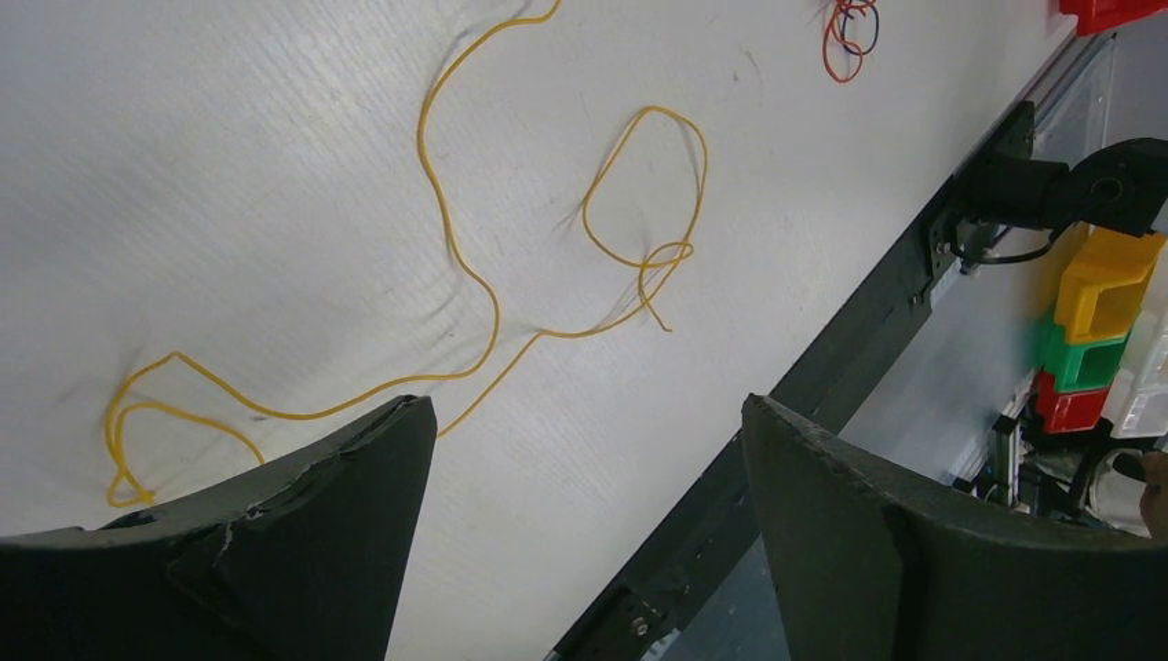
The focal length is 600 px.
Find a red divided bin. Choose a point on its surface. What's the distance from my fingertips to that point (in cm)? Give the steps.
Where the fingertips would meet: pixel (586, 410), depth ~ 14.9 cm
Red divided bin: pixel (1072, 409), depth ~ 97.7 cm
Ahead = object depth - fingertip depth = 97.7 - 14.9 = 82.8 cm
Right of the fingertips ~ 79.6 cm
Down from the fingertips ~ 10.4 cm
Straight-line distance = sqrt(ahead**2 + right**2 + down**2) = sqrt(82.8**2 + 79.6**2 + 10.4**2) = 115.3 cm
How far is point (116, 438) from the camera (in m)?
0.22
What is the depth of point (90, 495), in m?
0.22
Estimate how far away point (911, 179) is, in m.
0.50
